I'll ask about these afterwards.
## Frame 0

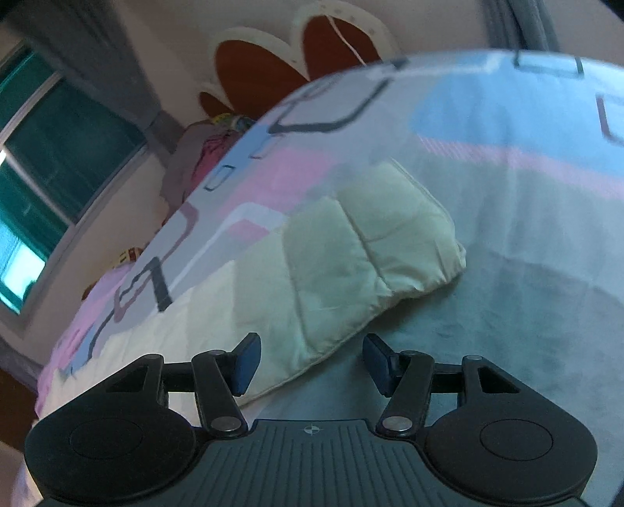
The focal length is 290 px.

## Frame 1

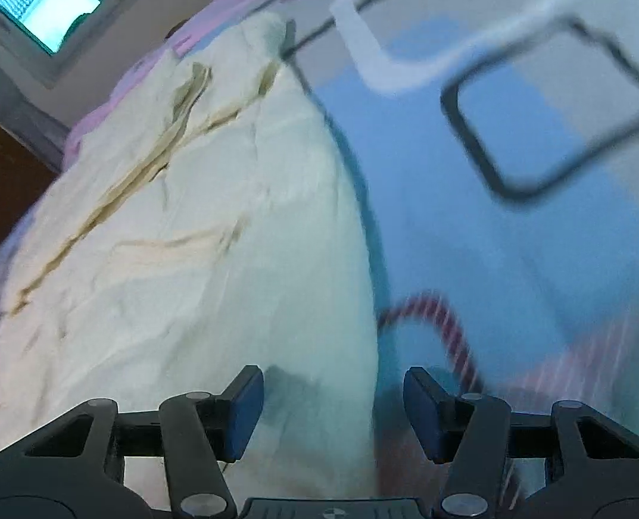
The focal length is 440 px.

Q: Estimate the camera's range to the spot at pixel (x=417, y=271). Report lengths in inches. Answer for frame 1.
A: The spot at pixel (x=417, y=271) sits about 7.7 in away.
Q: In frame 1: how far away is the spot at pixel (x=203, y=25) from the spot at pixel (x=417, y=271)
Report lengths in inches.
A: Somewhere around 33.0 in.
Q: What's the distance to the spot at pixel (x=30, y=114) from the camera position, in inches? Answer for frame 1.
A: It's 68.4 in away.
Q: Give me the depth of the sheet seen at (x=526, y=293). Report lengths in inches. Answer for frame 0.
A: It's roughly 5.0 in from the lens.
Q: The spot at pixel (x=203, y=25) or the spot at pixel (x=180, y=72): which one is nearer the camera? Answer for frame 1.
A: The spot at pixel (x=180, y=72) is closest.
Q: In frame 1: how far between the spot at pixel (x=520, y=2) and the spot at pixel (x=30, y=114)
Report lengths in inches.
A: About 87.0 in.
